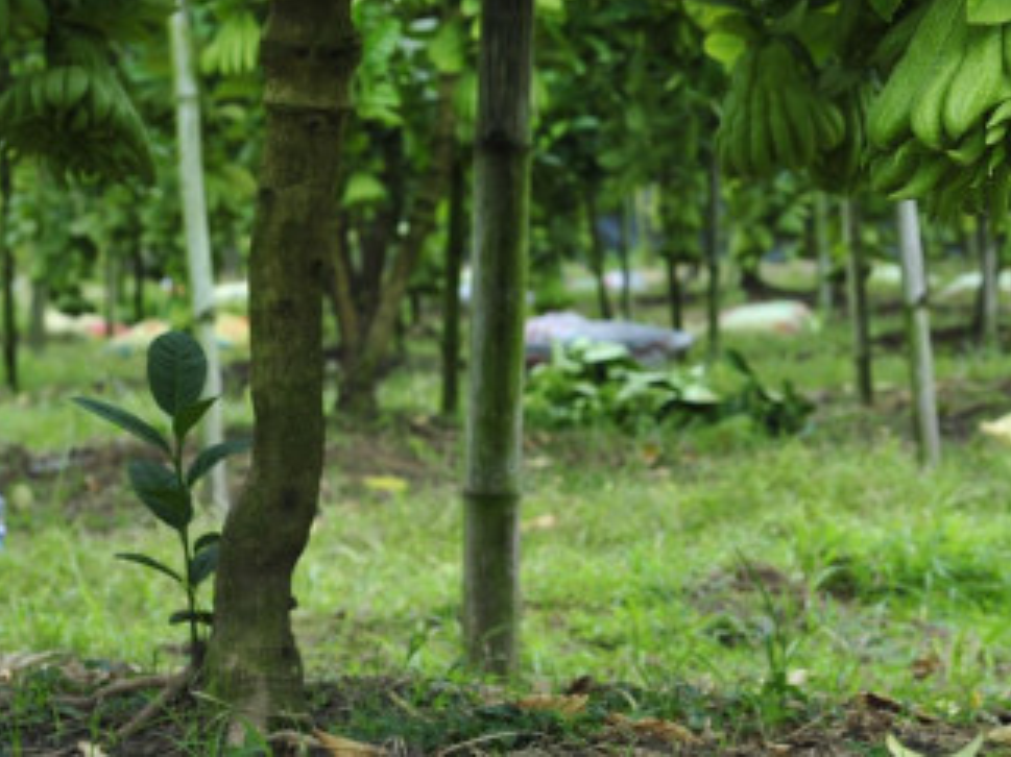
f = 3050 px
**Question:** Of the spot at pixel [298, 170] and the tree support post at [502, 129], which is a longer way from the camera?
**Answer:** The tree support post at [502, 129].

**Question:** Of the spot at pixel [993, 151] and the spot at pixel [98, 129], which is a longer way from the camera?
**Answer:** The spot at pixel [98, 129].

**Question:** Of the clump of leaves at [173, 470] and the spot at pixel [984, 132], which is a longer way from the camera?
**Answer:** The clump of leaves at [173, 470].

**Question:** In the actual world, the tree support post at [502, 129] is how far from the clump of leaves at [173, 470]?
**Answer:** 0.57 m.

